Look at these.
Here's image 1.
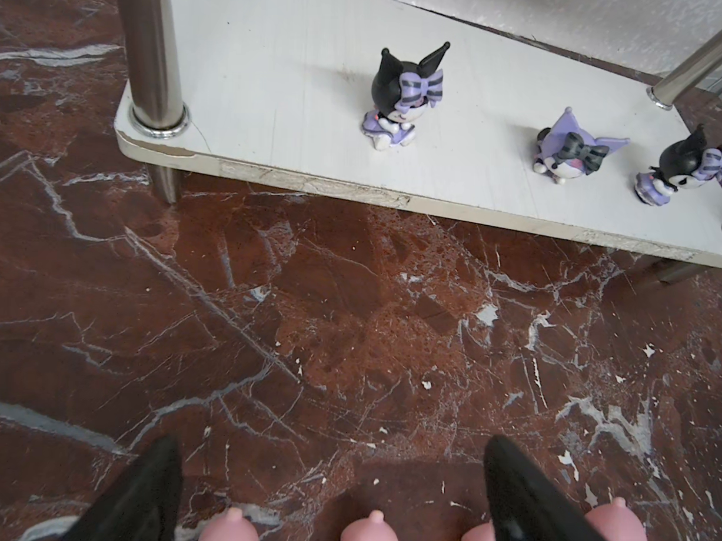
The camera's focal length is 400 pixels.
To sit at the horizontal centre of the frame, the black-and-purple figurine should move left.
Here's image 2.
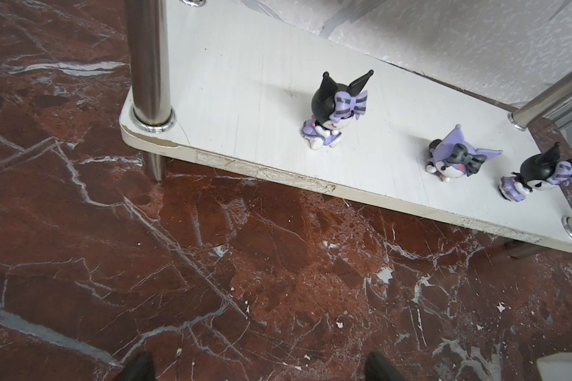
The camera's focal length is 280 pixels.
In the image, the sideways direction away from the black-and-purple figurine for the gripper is left.
